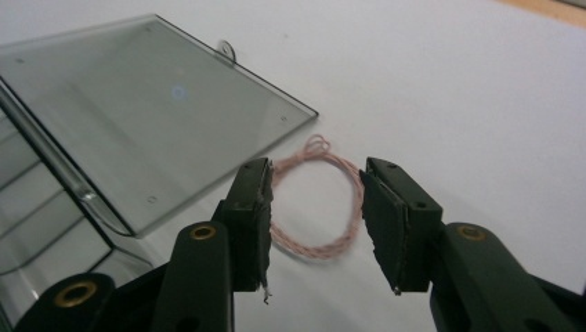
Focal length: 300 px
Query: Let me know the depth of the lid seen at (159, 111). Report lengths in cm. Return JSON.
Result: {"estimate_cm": 20.7}
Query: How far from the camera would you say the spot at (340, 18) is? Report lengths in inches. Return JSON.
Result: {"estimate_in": 9.6}
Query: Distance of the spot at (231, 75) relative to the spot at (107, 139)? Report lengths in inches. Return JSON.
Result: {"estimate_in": 3.7}
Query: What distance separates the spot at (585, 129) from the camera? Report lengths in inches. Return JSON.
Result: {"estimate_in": 6.9}
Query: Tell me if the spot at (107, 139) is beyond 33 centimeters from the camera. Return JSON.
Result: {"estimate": false}
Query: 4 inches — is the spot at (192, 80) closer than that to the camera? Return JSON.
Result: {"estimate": false}
